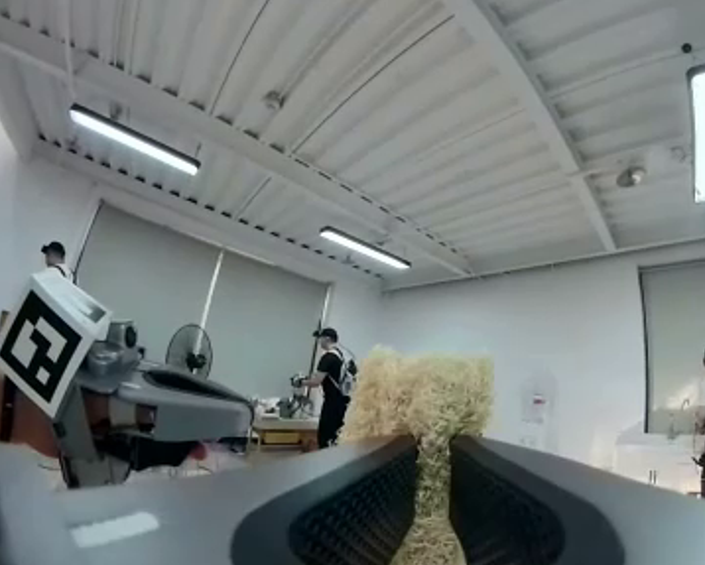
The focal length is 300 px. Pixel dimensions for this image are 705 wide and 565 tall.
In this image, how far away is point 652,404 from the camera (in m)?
1.62

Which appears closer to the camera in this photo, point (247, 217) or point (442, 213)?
point (442, 213)

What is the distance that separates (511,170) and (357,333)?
3.44 metres

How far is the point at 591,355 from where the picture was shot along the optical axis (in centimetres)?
217.9

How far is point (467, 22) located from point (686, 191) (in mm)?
2136

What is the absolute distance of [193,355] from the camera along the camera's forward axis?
3.17 m

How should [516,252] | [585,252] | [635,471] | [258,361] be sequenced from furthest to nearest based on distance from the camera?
[258,361], [516,252], [585,252], [635,471]

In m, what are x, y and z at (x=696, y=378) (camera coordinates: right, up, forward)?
(2.833, -0.855, 1.354)

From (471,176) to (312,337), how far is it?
330.3 cm

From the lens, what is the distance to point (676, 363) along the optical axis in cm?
154.4

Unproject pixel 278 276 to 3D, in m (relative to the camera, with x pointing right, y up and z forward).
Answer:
(-1.073, 0.086, 4.415)

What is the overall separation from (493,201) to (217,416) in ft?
8.47

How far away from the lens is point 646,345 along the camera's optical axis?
1.80 metres

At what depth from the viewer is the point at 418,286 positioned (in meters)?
4.50

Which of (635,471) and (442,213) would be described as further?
(442,213)

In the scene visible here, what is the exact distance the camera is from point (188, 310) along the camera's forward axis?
12.077ft

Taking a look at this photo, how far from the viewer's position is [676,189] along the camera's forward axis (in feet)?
4.37

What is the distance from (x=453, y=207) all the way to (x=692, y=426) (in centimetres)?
296.5

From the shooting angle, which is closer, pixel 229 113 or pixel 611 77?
pixel 611 77

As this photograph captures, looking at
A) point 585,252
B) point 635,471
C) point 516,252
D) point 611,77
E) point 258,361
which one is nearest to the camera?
point 611,77

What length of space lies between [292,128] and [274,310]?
2751mm

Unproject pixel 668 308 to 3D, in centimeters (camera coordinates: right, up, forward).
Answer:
(284.1, -23.4, 171.6)

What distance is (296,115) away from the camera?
6.335ft
